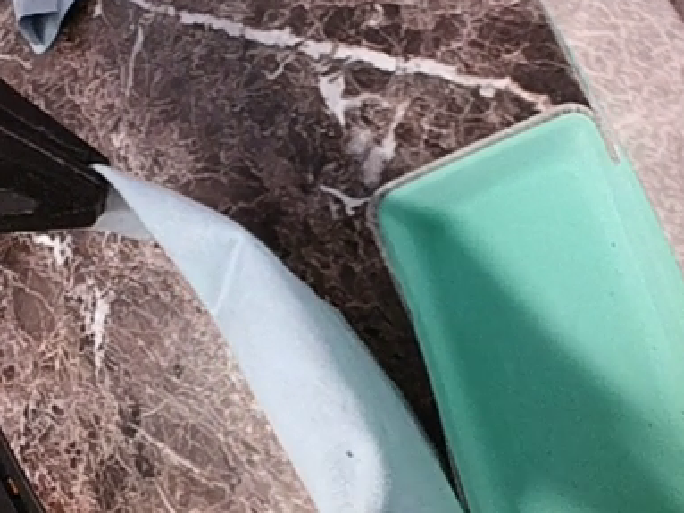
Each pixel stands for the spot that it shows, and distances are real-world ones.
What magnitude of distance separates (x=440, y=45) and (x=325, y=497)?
0.450 ft

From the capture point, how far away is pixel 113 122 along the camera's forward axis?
0.242m

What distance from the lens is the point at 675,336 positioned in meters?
0.134

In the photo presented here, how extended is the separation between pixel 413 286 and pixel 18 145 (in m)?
0.101

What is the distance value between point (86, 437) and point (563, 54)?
0.214 metres

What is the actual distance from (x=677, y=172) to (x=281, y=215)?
141 mm

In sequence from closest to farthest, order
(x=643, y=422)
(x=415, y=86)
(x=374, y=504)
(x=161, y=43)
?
(x=374, y=504)
(x=643, y=422)
(x=415, y=86)
(x=161, y=43)

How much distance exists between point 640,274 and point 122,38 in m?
0.230

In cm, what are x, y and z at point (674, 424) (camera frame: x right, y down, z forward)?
(8.0, 4.1, 12.9)

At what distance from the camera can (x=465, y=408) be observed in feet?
0.500

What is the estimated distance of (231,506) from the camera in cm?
18.4

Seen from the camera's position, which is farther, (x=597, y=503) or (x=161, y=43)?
(x=161, y=43)

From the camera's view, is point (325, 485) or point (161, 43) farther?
point (161, 43)

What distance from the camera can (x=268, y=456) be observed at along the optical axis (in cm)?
18.1

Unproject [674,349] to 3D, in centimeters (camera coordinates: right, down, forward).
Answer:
(8.0, 2.3, 13.3)

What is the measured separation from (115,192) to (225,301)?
0.136 ft

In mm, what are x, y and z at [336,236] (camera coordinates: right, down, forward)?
(-2, -6, 184)

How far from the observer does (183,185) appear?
0.711 feet

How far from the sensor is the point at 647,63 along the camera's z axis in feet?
0.234

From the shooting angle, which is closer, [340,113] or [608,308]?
[608,308]

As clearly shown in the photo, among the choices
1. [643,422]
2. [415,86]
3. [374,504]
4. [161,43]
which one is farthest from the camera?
[161,43]

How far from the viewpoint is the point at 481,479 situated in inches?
5.76

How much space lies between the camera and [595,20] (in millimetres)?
76
